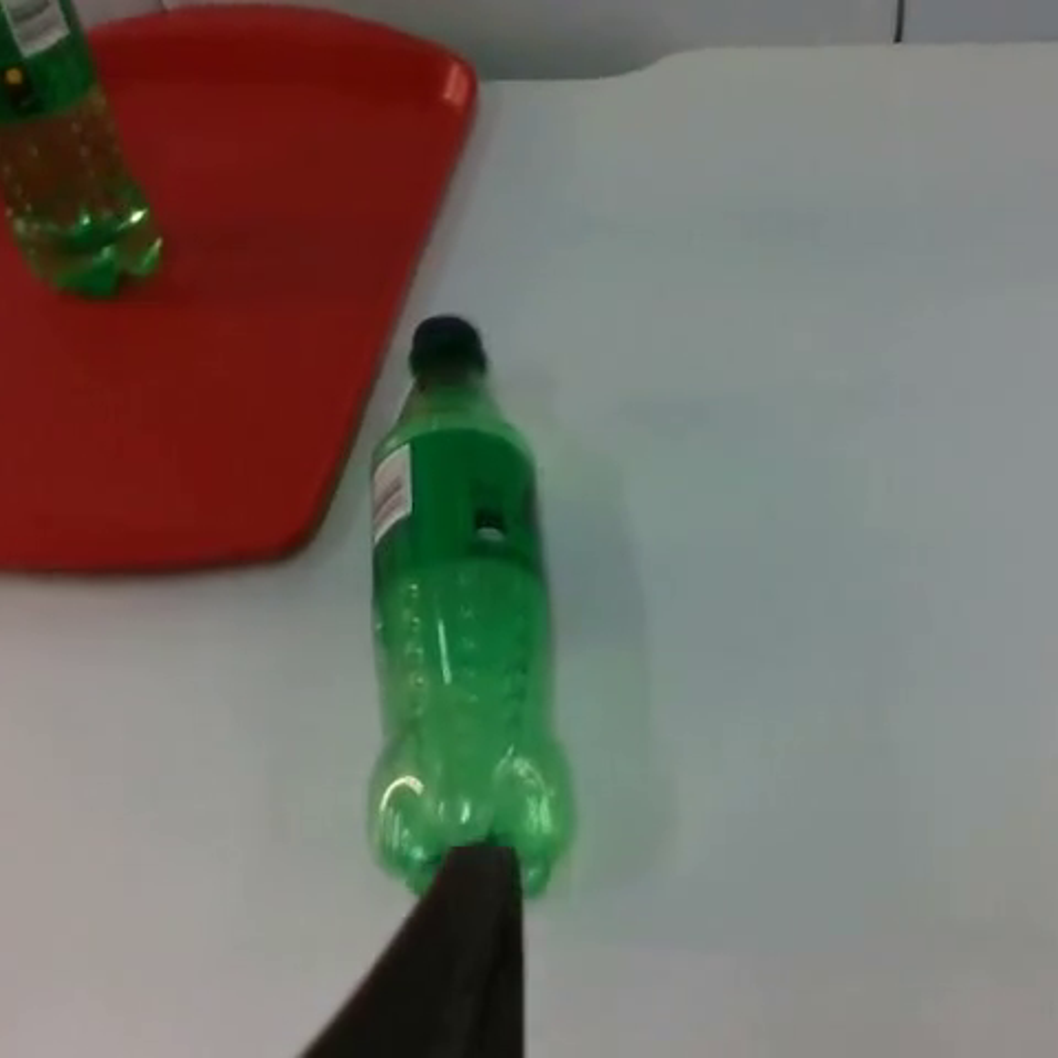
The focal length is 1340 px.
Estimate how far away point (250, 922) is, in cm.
41.3
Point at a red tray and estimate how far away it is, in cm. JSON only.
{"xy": [164, 428], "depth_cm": 55.3}
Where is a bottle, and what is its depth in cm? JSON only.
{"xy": [472, 770], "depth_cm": 39.1}
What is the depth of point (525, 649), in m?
0.422
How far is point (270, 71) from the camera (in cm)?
71.6
